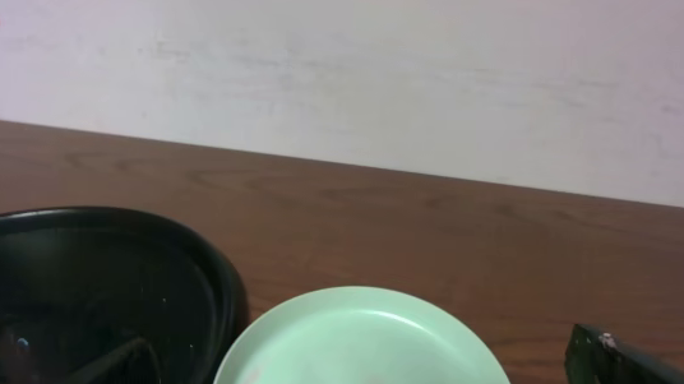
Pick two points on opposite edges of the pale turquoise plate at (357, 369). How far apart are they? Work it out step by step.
Real size ≈ 18.5 cm
Opposite edges: (221, 366), (500, 366)
Size in pixels = 500 − 221 = 279 px
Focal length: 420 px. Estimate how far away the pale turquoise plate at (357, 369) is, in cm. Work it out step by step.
Depth = focal length × real size / size in pixels = 420 × 18.5 / 279 = 27.8 cm
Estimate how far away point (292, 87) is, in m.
0.592
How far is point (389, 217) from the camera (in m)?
0.504
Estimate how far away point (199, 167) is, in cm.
59.5
